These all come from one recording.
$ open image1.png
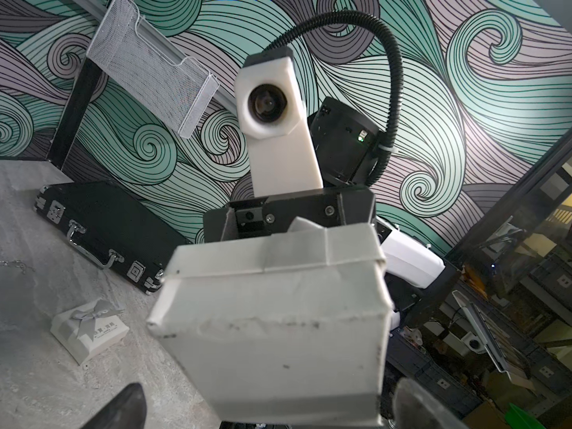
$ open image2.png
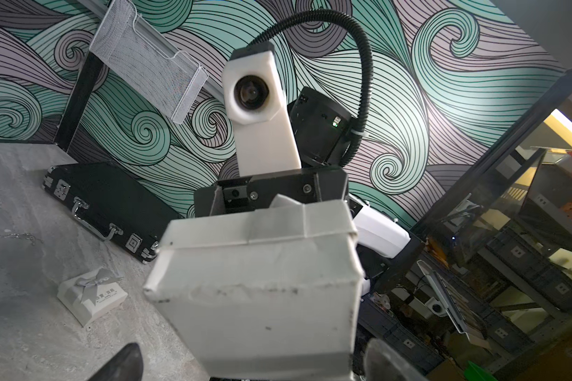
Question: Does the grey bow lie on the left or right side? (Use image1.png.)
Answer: left

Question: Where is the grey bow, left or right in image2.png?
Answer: left

